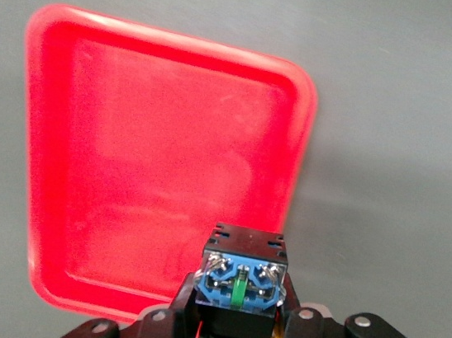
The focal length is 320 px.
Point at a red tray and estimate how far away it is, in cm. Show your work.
Position in the image: (166, 133)
Opposite edges: (29, 147), (287, 211)
Apparent size = sqrt((287 - 29)^2 + (211 - 147)^2) = 266 px
Real size: about 27.8 cm
Depth = focal length * real size / apparent size = 320 * 27.8 / 266 = 33.4 cm
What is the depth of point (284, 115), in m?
0.317
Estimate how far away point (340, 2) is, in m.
0.291
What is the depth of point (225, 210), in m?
0.363
